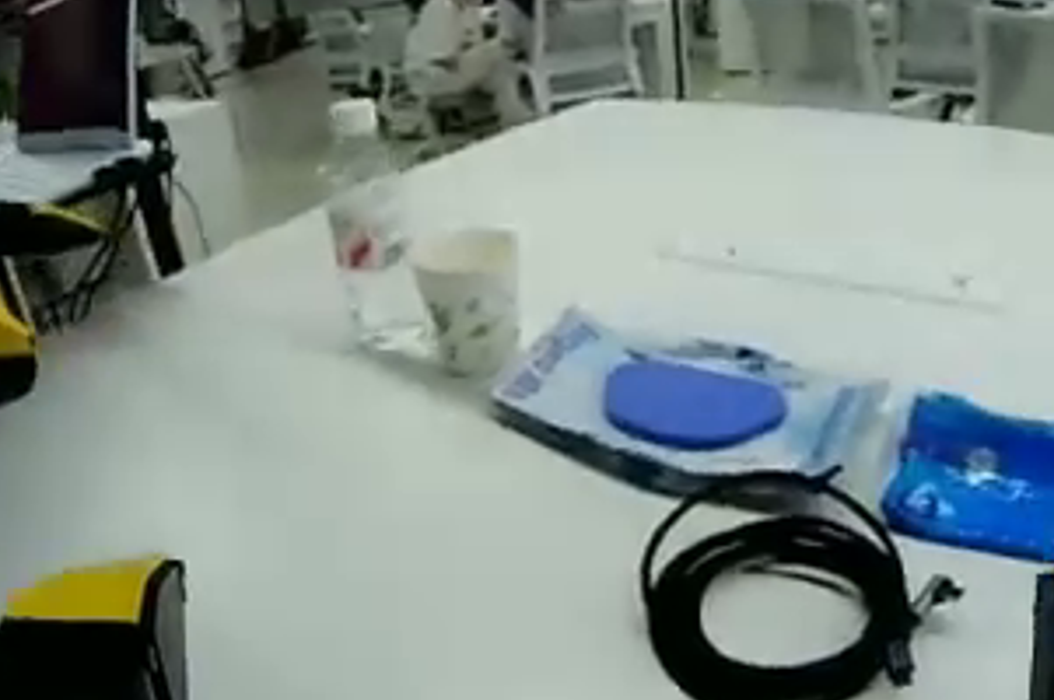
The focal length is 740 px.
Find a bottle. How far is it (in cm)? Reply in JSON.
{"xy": [362, 176], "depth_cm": 47.8}
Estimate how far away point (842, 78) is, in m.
2.00
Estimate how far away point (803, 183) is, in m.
0.80
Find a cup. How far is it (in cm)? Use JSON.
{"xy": [470, 271], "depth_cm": 44.2}
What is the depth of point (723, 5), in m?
5.30
